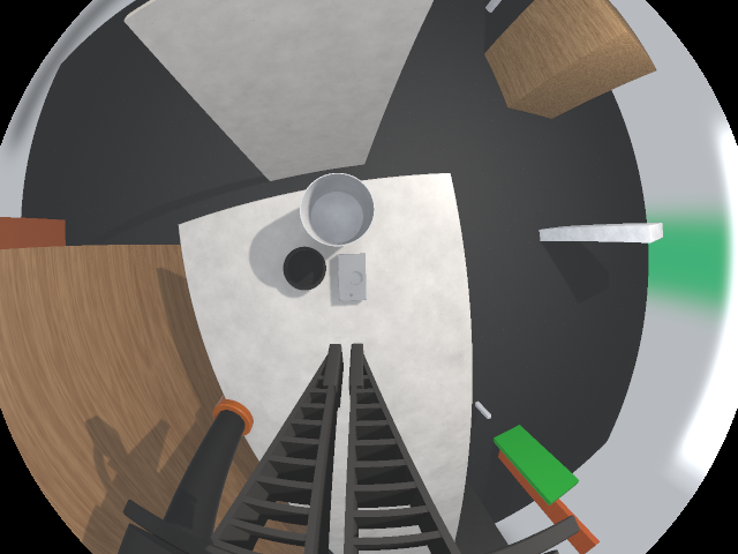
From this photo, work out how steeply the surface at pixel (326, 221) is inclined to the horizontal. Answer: 0 degrees
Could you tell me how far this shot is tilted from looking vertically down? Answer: 10 degrees
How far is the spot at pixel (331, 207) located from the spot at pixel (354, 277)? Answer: 123 mm
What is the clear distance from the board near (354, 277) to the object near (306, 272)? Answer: 19 mm
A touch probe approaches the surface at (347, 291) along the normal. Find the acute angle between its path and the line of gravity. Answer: 2 degrees
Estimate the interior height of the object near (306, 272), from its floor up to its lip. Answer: 16 mm
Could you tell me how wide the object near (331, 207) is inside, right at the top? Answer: 98 mm
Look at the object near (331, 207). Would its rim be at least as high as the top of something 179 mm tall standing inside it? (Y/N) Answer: N
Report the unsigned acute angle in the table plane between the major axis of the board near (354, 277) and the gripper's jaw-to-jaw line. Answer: 90 degrees
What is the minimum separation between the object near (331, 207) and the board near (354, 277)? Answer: 16 mm
